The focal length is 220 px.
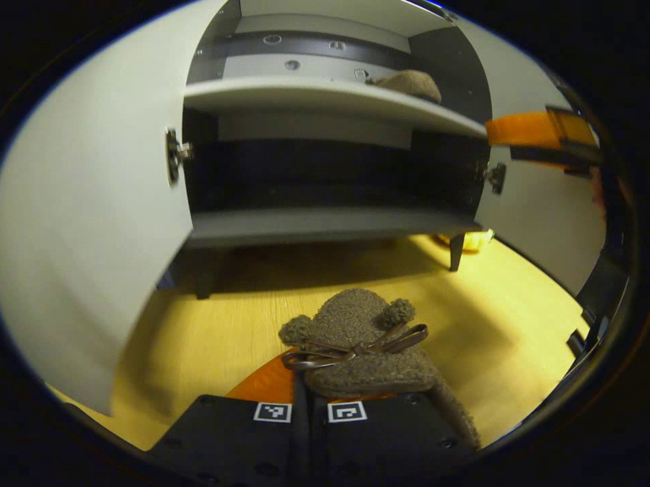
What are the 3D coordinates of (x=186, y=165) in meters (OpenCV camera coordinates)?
(-0.178, -0.118, 0.223)

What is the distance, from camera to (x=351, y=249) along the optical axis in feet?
1.472

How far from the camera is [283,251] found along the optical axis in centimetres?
42.2

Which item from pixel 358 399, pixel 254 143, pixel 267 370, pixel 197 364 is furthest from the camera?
pixel 254 143

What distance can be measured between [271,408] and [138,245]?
0.143 metres

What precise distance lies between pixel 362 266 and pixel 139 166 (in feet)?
1.224

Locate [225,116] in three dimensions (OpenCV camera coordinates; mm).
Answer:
(-206, -314, 353)

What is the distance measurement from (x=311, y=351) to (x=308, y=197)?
29.7 cm

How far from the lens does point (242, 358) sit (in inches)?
8.13

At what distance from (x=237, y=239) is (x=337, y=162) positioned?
1.152ft

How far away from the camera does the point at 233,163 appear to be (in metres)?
0.422

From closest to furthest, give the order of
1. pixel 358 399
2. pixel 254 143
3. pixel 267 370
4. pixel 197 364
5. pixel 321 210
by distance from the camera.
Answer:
pixel 358 399, pixel 267 370, pixel 197 364, pixel 321 210, pixel 254 143

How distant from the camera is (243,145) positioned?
40.8cm

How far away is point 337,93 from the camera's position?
7.69 inches

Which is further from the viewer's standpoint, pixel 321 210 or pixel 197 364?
pixel 321 210

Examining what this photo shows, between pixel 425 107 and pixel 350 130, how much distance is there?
10.45 inches

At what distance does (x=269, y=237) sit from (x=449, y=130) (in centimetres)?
40.1

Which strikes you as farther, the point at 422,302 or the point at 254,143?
the point at 254,143

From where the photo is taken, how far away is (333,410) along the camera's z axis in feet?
0.202

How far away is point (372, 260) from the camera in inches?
16.34

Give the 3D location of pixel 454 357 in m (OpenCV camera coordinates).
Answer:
(0.180, 0.173, 0.216)

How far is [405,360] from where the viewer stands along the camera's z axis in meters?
0.093

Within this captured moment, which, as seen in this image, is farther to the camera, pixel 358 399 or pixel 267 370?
pixel 267 370
